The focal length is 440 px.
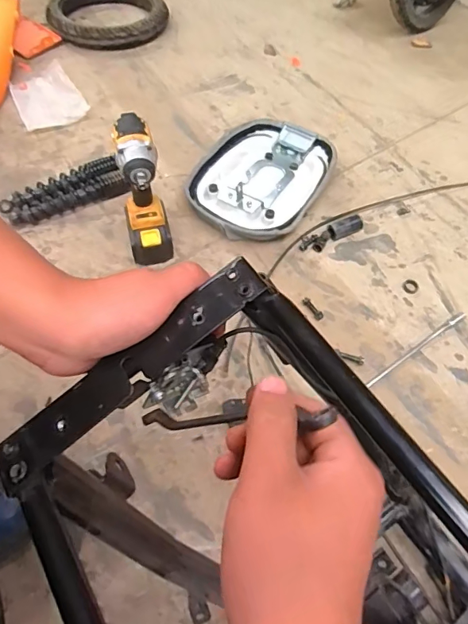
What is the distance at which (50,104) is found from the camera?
113.2 centimetres

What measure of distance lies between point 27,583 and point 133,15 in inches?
62.34

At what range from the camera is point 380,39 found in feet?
4.629

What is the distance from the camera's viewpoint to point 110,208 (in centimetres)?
97.5

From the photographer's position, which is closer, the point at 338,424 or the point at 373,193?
the point at 338,424

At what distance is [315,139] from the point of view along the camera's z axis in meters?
1.038

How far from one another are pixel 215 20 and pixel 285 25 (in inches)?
9.52

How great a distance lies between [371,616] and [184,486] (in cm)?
28.9

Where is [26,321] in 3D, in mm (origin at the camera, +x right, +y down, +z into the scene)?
(-124, 3, 279)

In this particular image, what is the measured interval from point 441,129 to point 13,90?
1.152m

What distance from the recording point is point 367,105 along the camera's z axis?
120.0 cm

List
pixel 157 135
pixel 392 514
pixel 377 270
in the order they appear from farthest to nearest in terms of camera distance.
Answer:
1. pixel 157 135
2. pixel 377 270
3. pixel 392 514

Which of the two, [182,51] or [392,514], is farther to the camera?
[182,51]

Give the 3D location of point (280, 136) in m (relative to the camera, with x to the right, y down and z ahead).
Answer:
(0.118, -0.445, 1.061)

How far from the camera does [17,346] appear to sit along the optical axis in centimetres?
29.3

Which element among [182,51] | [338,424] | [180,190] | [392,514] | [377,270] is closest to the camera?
[338,424]

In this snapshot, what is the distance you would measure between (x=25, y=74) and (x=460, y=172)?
3.912 feet

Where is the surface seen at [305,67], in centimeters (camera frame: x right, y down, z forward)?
(22.1, -75.1, 127.0)

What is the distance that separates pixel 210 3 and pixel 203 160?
0.885 meters

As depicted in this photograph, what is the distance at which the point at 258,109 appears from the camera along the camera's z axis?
117.3 cm

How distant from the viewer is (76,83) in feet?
3.951

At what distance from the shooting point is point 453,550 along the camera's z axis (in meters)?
0.528

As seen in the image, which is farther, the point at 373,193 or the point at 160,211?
the point at 373,193
